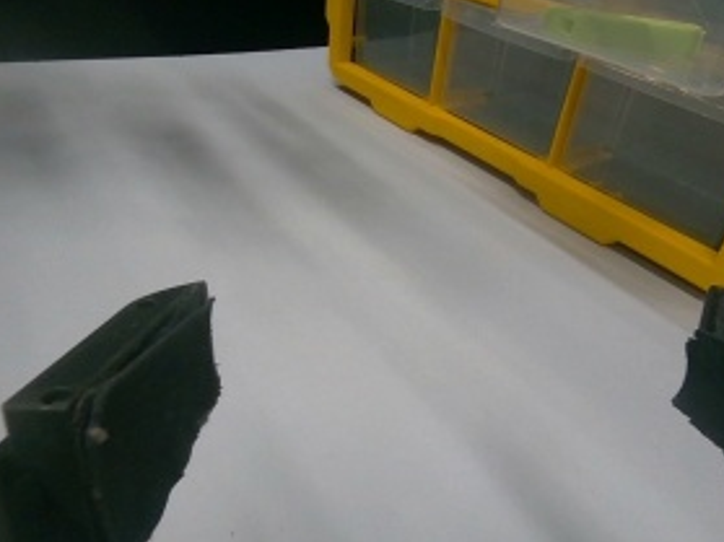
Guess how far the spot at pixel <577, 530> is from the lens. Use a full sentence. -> The spot at pixel <577, 530> has a depth from the camera of 7.2 inches.
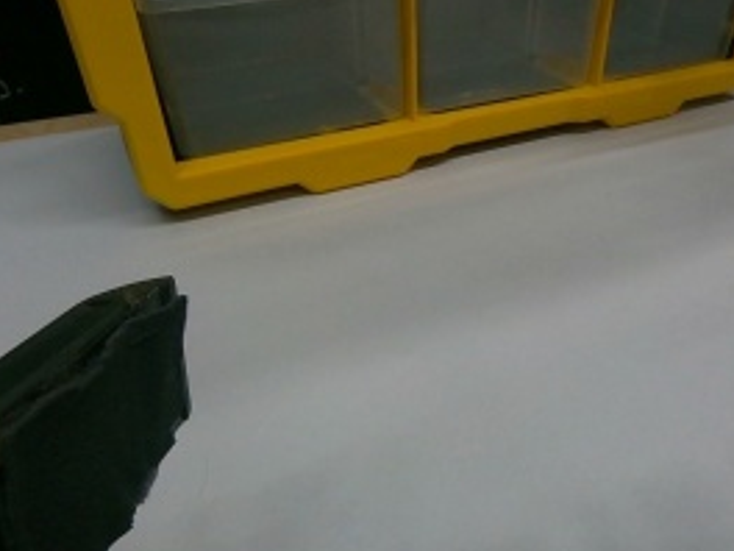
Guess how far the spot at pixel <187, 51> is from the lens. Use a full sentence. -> The spot at pixel <187, 51> has a depth from the camera of 10.5 inches.
